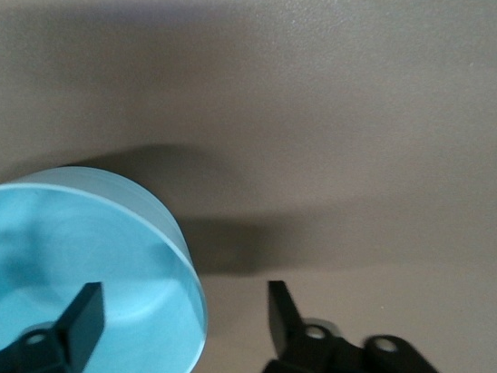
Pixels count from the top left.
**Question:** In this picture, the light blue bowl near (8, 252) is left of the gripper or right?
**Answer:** My answer: left.

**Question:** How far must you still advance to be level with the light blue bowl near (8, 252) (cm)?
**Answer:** 1.7 centimetres more.

